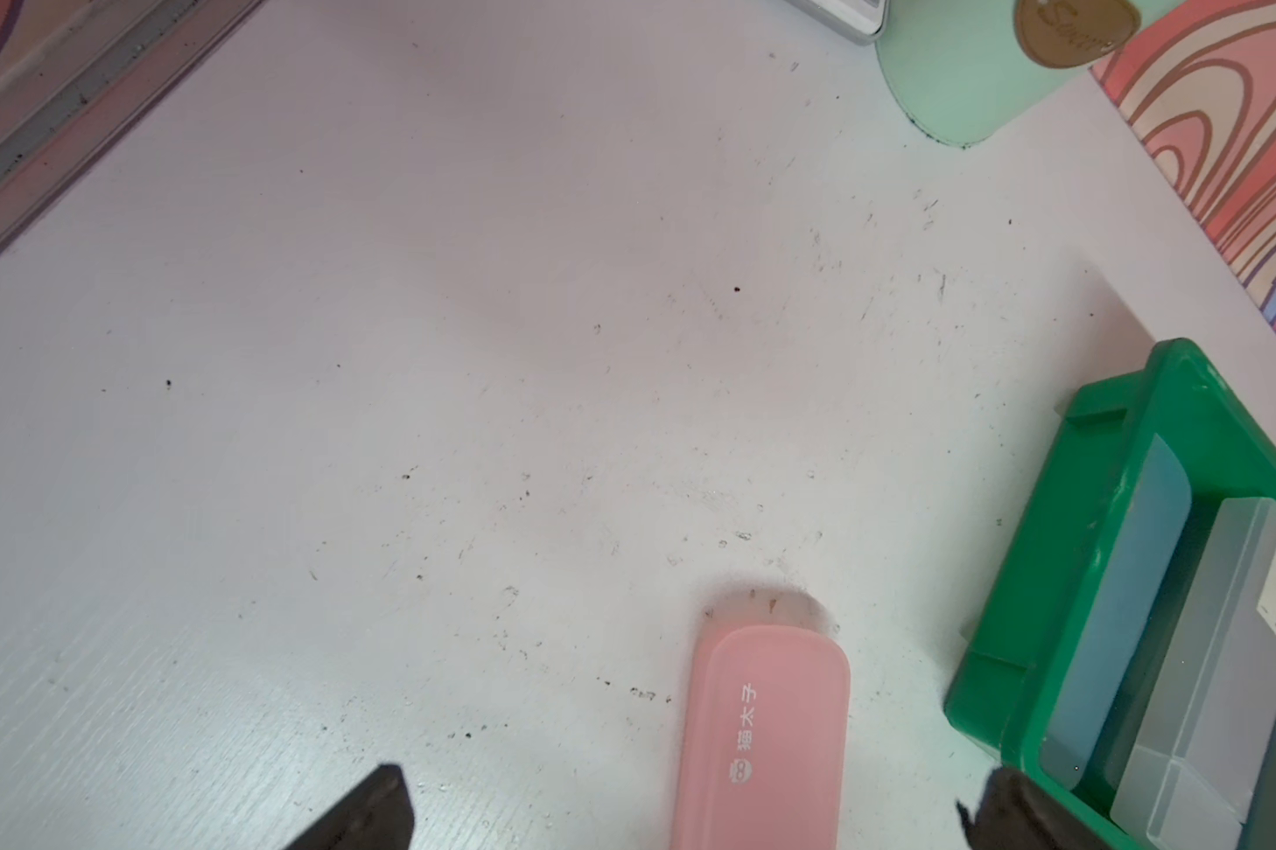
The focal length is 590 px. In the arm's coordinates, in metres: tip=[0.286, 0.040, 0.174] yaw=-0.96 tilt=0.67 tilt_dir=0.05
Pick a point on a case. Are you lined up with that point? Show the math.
Case: at (756, 769)
Going straight down, the gripper lands at: (538, 633)
Offset right in the image ≈ 0.099 m
Offset up in the image ≈ -0.064 m
Image right, in the arm's axes = (cos(yaw), sin(yaw)) = (cos(-0.96), sin(-0.96)) = (0.574, -0.819)
Image up, in the arm's axes = (-sin(yaw), cos(yaw)) = (0.819, 0.574)
Move = offset right × image right + offset up × image up = 0.099 × (0.574, -0.819) + (-0.064) × (0.819, 0.574) = (0.004, -0.118) m
Goal = tip + move = (0.286, 0.040) + (0.004, -0.118) = (0.290, -0.078) m
Distance to move = √(0.004² + (-0.118)²) = 0.118 m
Lined up (within 0.02 m)? 0.118 ≥ 0.02, so no
